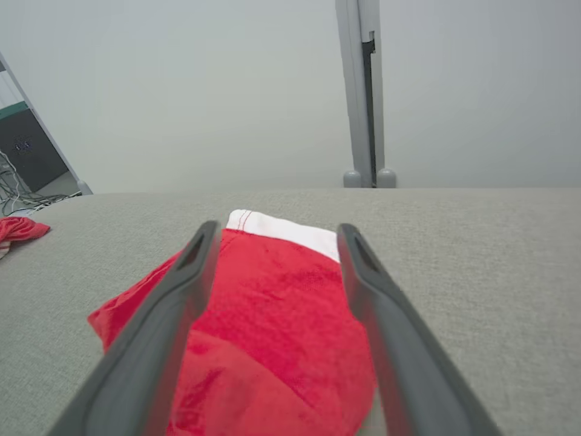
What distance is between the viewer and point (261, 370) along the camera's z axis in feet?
0.449

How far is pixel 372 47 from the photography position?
0.501 meters

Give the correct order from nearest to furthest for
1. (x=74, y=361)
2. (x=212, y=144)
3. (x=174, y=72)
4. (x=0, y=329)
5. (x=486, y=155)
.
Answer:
(x=74, y=361) → (x=0, y=329) → (x=486, y=155) → (x=174, y=72) → (x=212, y=144)

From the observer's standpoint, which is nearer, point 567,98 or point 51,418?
point 51,418

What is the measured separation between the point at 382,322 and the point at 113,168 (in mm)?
1053

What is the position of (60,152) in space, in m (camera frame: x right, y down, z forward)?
(-0.796, -0.227, 0.975)

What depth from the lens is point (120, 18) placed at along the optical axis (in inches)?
23.99

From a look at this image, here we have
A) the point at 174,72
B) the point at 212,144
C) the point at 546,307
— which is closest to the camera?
the point at 546,307

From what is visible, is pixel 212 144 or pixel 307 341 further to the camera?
pixel 212 144

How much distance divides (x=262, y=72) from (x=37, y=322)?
53.3 centimetres

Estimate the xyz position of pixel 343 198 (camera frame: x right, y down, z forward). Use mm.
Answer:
(62, -24, 353)

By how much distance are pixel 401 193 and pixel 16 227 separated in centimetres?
53.4

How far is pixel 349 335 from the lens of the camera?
151mm

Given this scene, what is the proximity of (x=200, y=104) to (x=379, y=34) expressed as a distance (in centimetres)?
40.3

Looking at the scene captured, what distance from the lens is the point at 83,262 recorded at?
33.5 centimetres

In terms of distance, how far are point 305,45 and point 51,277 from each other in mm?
524

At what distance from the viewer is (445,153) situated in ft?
1.832

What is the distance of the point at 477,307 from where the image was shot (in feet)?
0.638

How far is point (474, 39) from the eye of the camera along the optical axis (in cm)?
44.2

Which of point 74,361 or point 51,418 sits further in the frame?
point 74,361

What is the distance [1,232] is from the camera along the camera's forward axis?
38.9 cm

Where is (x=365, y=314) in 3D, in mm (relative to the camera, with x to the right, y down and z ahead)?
(20, 26, 81)

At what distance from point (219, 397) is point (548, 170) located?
63.8 centimetres
